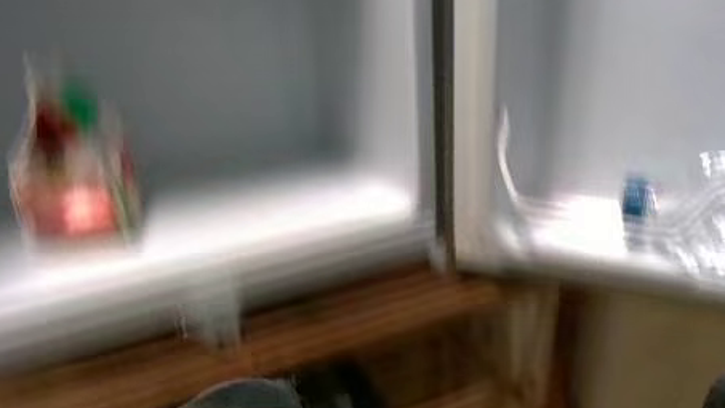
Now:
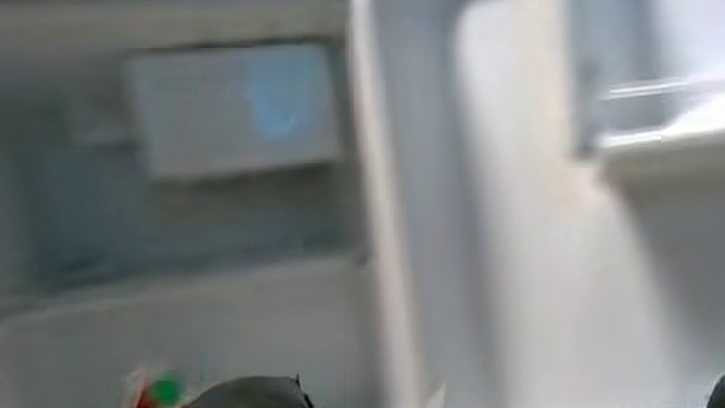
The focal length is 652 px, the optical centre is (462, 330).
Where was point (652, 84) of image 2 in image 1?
out of view
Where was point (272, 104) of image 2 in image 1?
out of view
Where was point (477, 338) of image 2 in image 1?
[551, 50]
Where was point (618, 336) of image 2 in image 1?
out of view
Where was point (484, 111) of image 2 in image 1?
out of view
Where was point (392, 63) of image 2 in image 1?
out of view
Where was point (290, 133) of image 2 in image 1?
out of view
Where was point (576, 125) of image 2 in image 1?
out of view
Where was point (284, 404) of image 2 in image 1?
on the gripper
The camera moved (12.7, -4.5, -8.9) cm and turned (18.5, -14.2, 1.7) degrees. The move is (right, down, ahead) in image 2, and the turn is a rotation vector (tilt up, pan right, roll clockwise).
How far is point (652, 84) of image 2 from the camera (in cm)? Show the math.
Same point in image 1: out of view, so can't triangulate
Depth by eye ≈ 34.6 cm
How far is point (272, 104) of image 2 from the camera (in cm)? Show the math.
Same point in image 1: out of view, so can't triangulate
Depth by eye ≈ 59.2 cm
